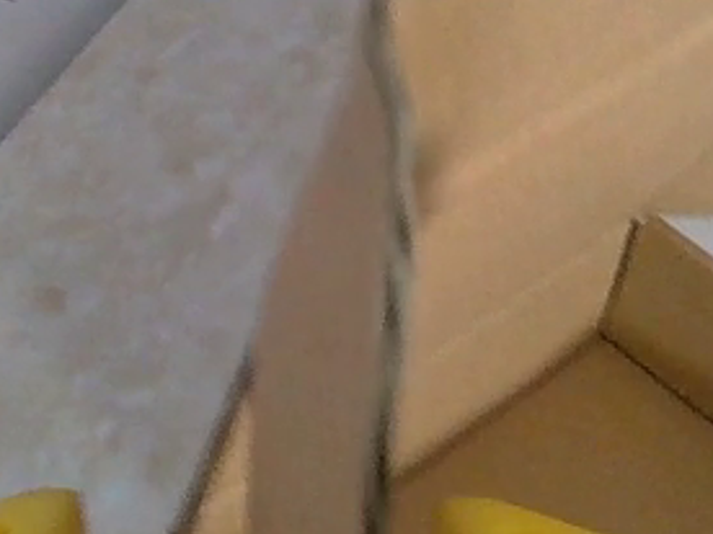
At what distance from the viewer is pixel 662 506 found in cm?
29.2

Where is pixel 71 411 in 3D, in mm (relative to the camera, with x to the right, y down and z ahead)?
(-101, 51, 354)

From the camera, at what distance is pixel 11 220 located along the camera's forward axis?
0.421m

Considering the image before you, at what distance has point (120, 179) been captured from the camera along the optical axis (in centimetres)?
42.6

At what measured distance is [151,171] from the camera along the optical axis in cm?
42.4

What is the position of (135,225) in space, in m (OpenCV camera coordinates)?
(-0.090, -0.017, 0.406)

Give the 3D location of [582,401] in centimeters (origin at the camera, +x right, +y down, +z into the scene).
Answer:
(6.6, 3.9, 31.5)

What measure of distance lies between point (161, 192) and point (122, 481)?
130mm

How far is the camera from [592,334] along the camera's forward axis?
0.325 metres

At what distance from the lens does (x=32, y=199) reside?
16.82 inches

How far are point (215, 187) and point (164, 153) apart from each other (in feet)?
0.115

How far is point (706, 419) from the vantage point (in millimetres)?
305

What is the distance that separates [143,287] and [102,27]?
0.198 meters

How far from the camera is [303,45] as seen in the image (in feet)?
1.507

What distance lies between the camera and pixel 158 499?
32.7cm

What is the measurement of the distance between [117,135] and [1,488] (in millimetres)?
170

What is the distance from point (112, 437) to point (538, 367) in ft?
0.470
